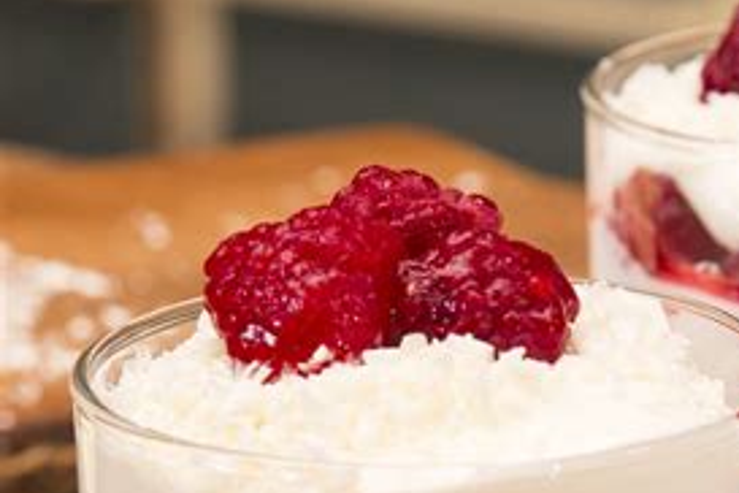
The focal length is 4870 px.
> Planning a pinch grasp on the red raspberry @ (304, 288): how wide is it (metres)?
Approximately 0.021 metres.
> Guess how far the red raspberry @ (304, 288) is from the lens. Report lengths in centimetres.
Approximately 53.0 centimetres.
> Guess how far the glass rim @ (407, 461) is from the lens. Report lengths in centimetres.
Approximately 50.9 centimetres.
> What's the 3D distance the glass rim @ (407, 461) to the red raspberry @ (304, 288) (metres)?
Approximately 0.031 metres.
